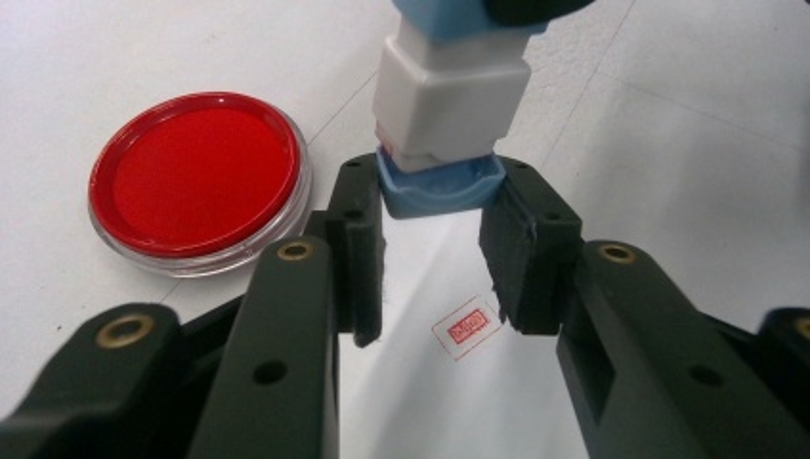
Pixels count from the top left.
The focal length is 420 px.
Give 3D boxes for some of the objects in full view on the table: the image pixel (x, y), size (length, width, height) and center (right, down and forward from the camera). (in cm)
1. red ink pad: [195, 184]; [7.6, 7.5, 1.6]; [-7.6, -1.9, 16.1] cm

